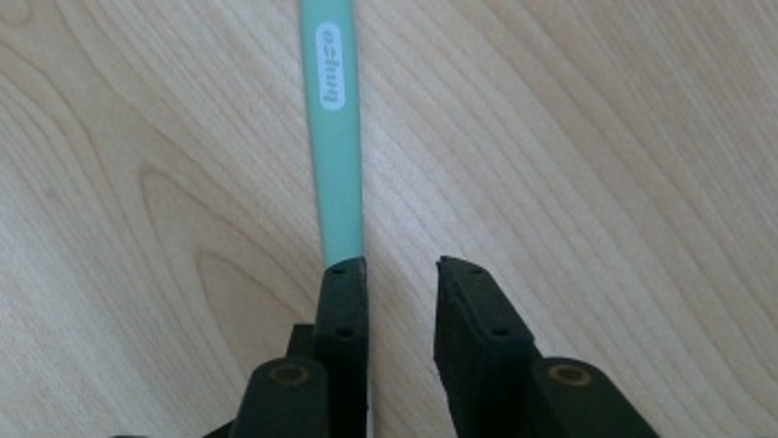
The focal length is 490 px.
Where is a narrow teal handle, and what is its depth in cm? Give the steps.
Location: (327, 27)
Endpoints: (310, 133), (358, 130)
Size in the image = √((358 − 310)² + (133 − 130)²) = 48 px
Actual size ≈ 1.4 cm
Distance = focal length × actual size / size in the image = 490 × 1.4 / 48 = 14.3 cm
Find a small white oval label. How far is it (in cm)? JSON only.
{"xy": [332, 74], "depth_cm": 13.5}
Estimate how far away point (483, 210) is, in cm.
14.3
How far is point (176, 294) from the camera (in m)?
0.14
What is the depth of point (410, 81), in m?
0.14
